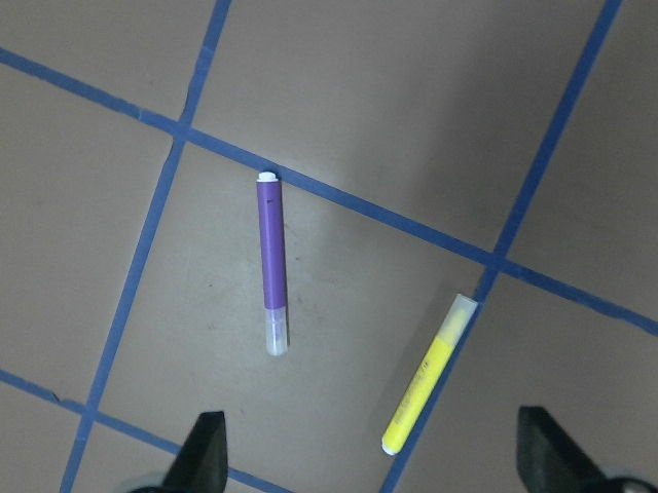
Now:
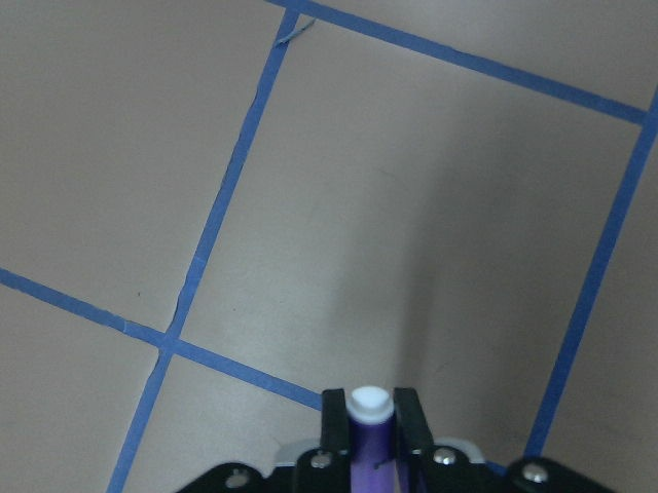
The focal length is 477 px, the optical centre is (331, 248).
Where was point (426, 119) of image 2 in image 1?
out of view
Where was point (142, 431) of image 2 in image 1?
[160, 212]
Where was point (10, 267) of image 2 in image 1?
[26, 54]
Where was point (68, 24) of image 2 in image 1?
out of view
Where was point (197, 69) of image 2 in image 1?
out of view
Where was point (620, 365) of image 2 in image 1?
[596, 159]
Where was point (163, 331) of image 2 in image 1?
[176, 119]
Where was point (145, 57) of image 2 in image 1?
out of view
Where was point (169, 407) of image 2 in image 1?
[183, 190]
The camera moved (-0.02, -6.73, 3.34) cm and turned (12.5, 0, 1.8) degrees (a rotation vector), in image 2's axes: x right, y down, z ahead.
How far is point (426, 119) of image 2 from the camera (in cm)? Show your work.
Match in image 1: out of view, so can't triangulate
Depth by eye ≈ 30.8 cm
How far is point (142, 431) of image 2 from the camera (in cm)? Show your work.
Match in image 1: (160, 212)
Lens distortion: small
With the camera's turn undone = (160, 212) rotated by (-12.5, 0, -1.8) degrees = (159, 322)
Parallax in y = 322 − 431 = -109 px
Pixels from centre = 322 − 248 = 74 px
Depth = (focal length × move down − pixels from centre × move ahead) / parallax = (477 × (-6.73) − 74 × 3.34) / (-109) = (-3210.21 − 247.16) / (-109) = -3457.37 / (-109) = 31.7 cm
